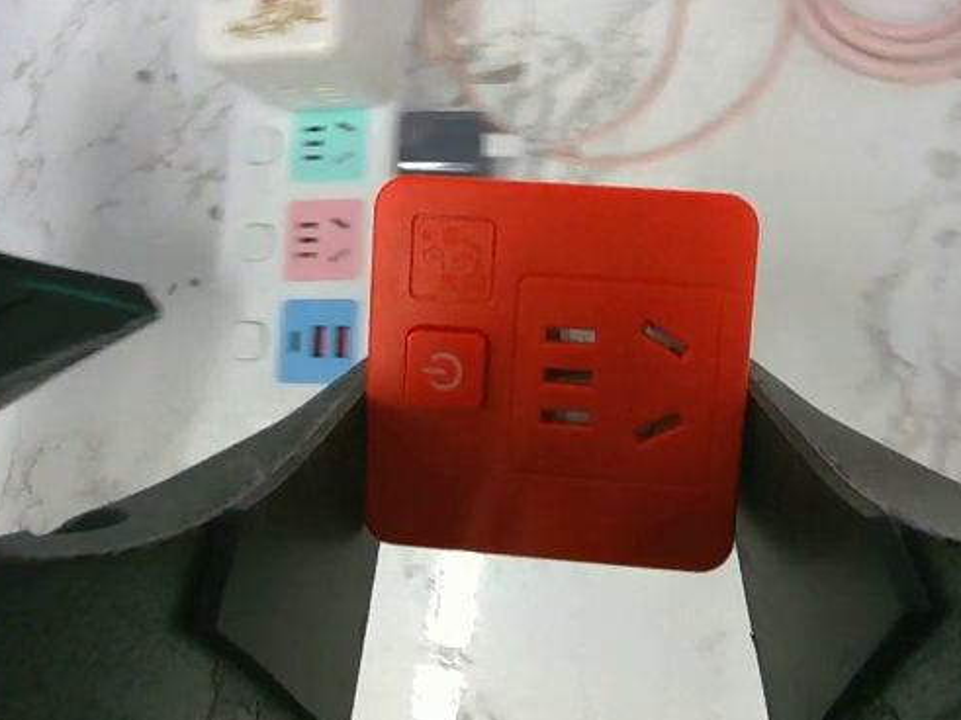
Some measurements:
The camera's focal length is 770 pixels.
If the free blue outlet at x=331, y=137 drifted to the right in the image and the red square plug block at x=562, y=327 didn't move, would the two get closer horizontally?
[A] yes
[B] no
=> [A]
Were the two exactly the same model, which would appear bigger in this gripper's view, the free blue outlet or the red square plug block at x=562, y=327?
[A] the free blue outlet
[B] the red square plug block
=> [B]
Is it a mistake to think the free blue outlet is smaller in real life than the red square plug block at x=562, y=327?
[A] yes
[B] no
=> [B]
If a label said the red square plug block at x=562, y=327 is longer than the free blue outlet, would the label be inaccurate?
[A] no
[B] yes
=> [A]
Suppose the free blue outlet gets nudged to the right in the picture; would it end up more centred?
[A] yes
[B] no
=> [A]
If the camera focused exactly on the red square plug block at x=562, y=327, would the free blue outlet be blurred because it lies in front of the focus or behind the focus?
[A] in front of the focus
[B] behind the focus
=> [B]
